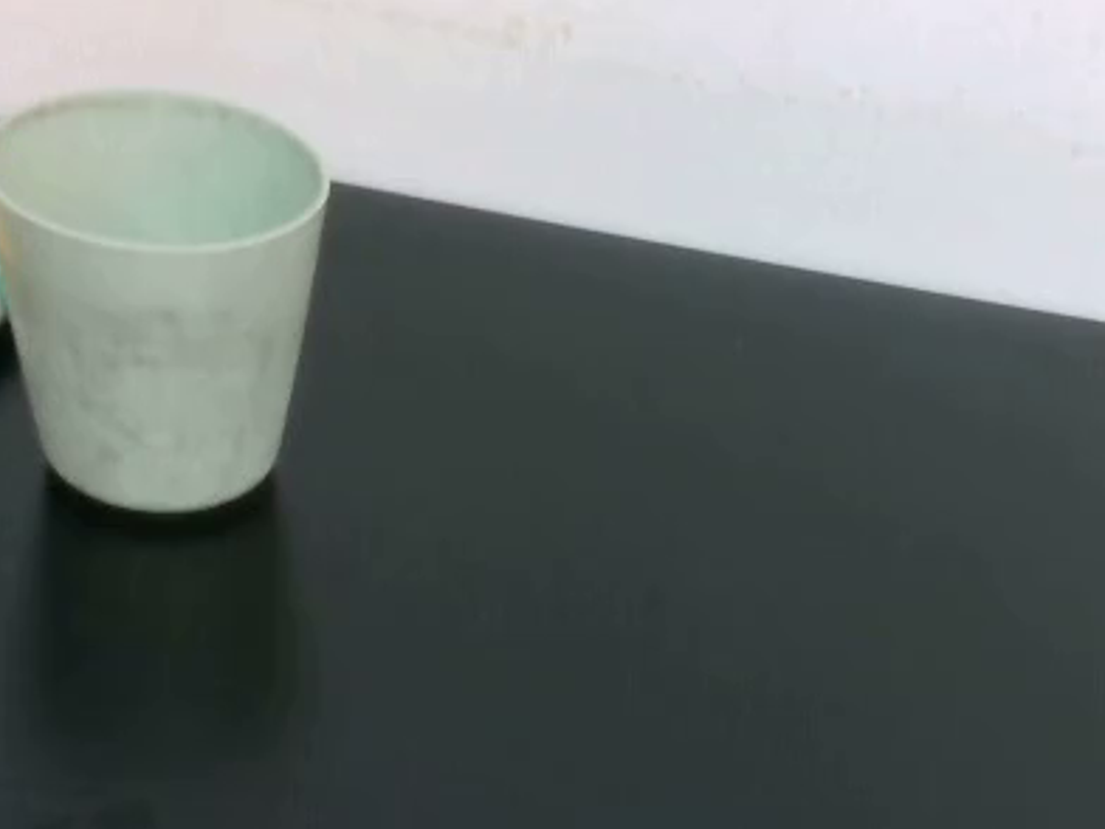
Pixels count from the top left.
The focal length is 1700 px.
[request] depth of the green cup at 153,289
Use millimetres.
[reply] 399 millimetres
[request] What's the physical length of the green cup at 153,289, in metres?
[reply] 0.109 metres
